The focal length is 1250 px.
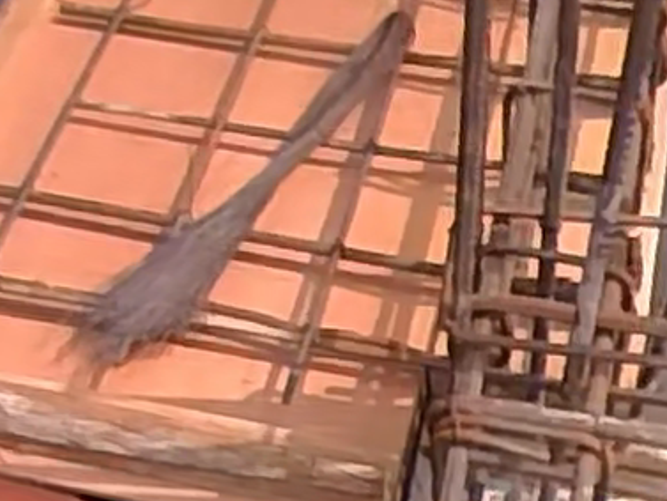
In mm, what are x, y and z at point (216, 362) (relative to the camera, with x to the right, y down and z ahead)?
(-108, 103, 1153)

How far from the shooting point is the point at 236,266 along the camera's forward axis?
1.23 meters

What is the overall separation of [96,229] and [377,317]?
0.985 ft

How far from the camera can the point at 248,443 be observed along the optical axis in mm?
1015

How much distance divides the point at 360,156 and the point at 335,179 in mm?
35

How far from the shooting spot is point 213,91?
4.551 feet

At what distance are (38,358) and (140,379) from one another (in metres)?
0.11

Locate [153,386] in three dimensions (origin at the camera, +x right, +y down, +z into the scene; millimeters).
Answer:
(-166, 125, 1149)

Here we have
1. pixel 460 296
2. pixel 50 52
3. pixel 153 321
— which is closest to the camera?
pixel 460 296

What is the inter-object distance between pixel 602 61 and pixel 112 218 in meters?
0.58

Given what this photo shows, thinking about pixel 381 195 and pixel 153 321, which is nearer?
pixel 153 321

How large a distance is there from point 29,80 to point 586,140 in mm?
610

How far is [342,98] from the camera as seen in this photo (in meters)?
1.27

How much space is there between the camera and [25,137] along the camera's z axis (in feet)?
4.41

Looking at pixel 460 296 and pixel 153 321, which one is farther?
pixel 153 321

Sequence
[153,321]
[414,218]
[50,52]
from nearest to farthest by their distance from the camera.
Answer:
[153,321] → [414,218] → [50,52]

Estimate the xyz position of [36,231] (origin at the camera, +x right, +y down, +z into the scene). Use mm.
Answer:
(-302, -20, 1275)

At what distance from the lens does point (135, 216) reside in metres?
1.25

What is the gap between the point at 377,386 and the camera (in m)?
1.11

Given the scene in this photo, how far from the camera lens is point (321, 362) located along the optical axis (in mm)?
1118

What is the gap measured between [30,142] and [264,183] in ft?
0.90

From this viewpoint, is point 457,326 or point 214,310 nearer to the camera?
point 457,326

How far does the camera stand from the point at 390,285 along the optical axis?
3.898 ft
